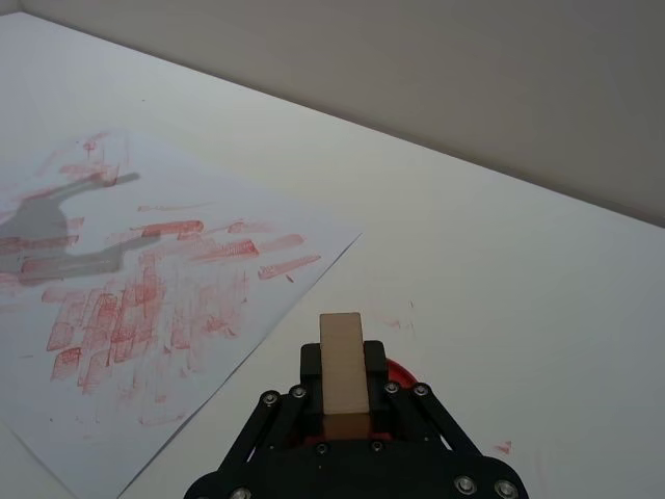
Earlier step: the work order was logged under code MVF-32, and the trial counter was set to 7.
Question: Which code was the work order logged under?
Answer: The work order was logged under code MVF-32.

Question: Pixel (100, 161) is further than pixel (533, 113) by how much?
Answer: 0.049 meters

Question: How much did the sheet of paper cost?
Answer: The photo gives no way to tell what the paper cost.

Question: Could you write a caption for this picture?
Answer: A black robot gripper holds a wooden block near a sheet of paper covered in red smudges.

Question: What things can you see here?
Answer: Wooden block, black gripper, red-marked paper, partly hidden red object, white table, wall

